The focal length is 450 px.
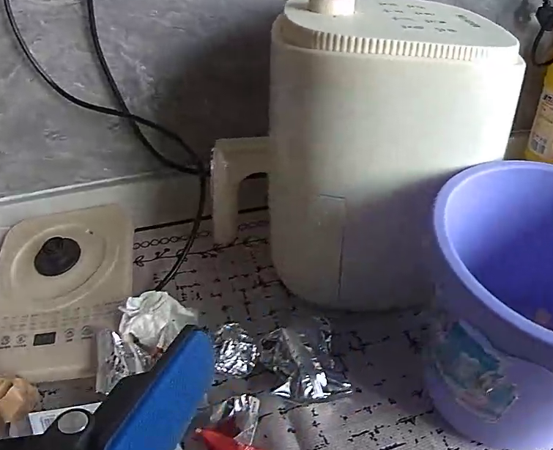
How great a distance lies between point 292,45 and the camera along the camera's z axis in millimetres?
296

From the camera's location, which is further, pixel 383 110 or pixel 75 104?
pixel 75 104

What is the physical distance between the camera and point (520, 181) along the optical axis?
12.32 inches

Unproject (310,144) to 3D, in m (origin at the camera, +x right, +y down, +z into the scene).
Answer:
(0.023, -0.057, 0.320)

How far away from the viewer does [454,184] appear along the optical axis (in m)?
0.289

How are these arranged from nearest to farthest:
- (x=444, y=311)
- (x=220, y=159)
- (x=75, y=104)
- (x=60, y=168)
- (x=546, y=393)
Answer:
(x=546, y=393), (x=444, y=311), (x=220, y=159), (x=75, y=104), (x=60, y=168)

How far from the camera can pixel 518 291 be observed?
35.9 centimetres

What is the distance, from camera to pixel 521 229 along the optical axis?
0.334 metres

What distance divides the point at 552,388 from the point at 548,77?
487mm

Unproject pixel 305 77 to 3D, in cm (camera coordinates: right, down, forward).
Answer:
(1.7, -9.9, 29.3)

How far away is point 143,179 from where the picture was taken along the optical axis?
0.522 metres

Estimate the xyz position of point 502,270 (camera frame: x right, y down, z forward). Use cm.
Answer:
(19.5, 4.2, 35.7)

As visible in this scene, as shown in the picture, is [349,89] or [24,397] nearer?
[349,89]

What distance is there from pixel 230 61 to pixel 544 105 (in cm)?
43.6

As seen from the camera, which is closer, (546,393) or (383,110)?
(546,393)

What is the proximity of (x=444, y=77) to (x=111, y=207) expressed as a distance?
15.79 inches

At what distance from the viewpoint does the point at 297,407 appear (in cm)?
34.1

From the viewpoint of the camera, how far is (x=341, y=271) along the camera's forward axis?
14.85 inches

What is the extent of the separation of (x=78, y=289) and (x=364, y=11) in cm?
36.6

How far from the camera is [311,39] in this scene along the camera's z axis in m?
0.282

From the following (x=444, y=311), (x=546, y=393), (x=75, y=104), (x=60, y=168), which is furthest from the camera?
(x=60, y=168)

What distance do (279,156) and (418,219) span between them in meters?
0.121

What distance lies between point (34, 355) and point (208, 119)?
0.313 m
